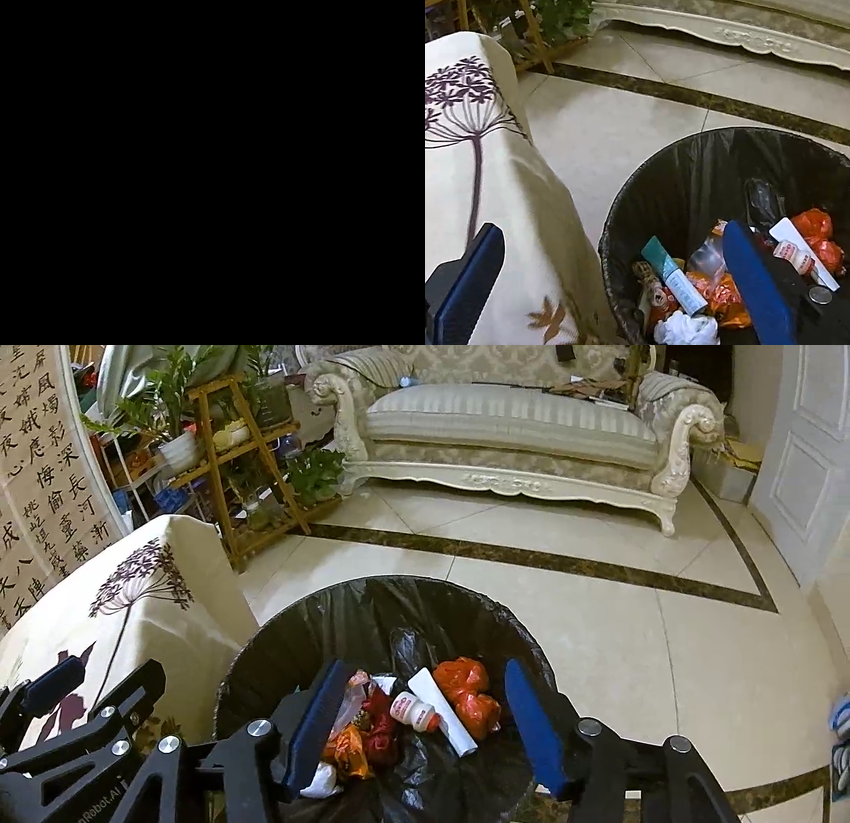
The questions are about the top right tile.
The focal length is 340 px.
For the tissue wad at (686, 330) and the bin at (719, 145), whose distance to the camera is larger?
The bin lies farther out.

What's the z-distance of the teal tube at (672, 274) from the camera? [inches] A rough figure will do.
Roughly 12 inches from the viewpoint.

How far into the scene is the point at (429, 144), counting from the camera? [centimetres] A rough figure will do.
21 centimetres.

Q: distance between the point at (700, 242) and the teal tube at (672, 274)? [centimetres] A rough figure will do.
About 5 centimetres.

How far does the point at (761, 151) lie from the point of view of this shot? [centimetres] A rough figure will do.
Maybe 34 centimetres.

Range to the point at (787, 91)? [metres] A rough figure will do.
1.27 metres, roughly.

